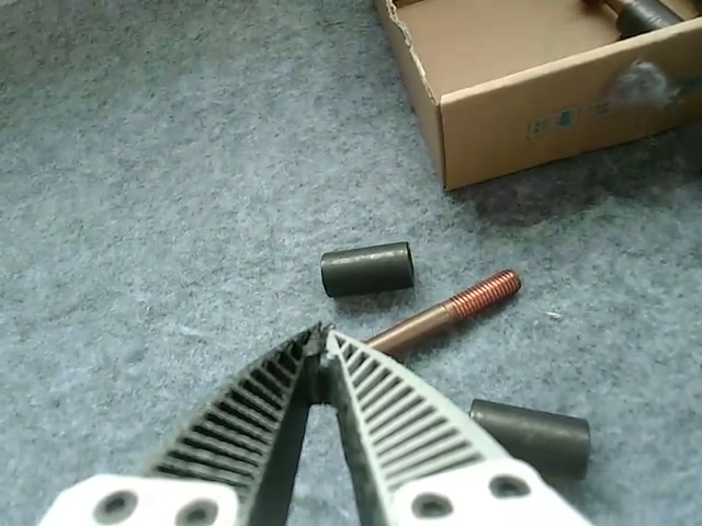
Pixel (507, 368) lies at roughly 17 centimeters from the camera.
From the copper bolt at pixel (444, 313) to pixel (233, 470) it is 11 centimeters.
From the viewpoint of this photo, the copper bolt at pixel (444, 313) is 18 centimeters away.
Between pixel (417, 148) and pixel (99, 158), the distance is 18 centimeters.
As far as I can tell, pixel (641, 88) is 16 centimeters from the camera.
When pixel (233, 470) and pixel (99, 158) are compared by distance to the camera, the closer is pixel (233, 470).
The photo places pixel (417, 148) at a depth of 23 centimeters.
